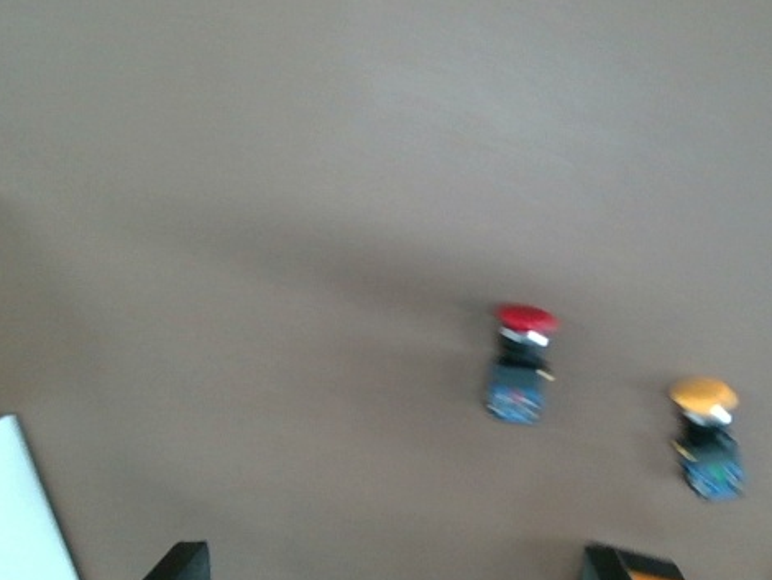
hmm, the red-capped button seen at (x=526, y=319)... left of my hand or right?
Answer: right
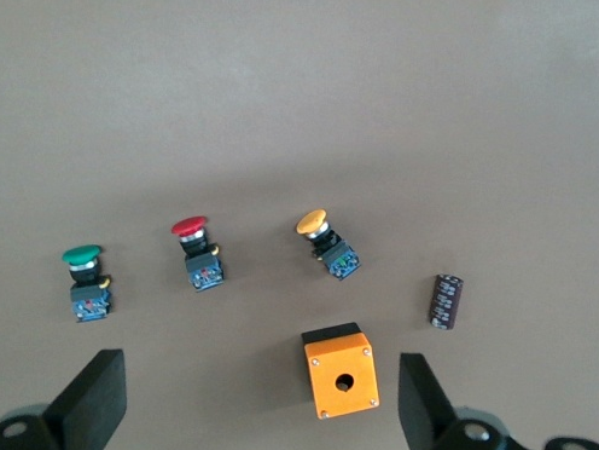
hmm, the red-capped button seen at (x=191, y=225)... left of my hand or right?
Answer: left
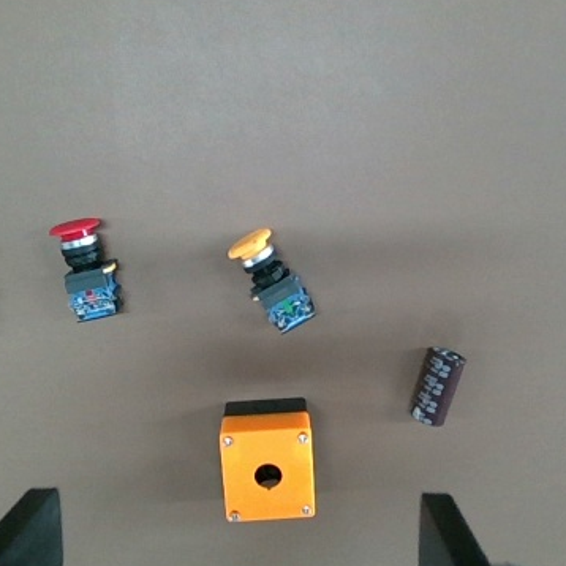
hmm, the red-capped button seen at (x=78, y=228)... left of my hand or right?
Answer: left
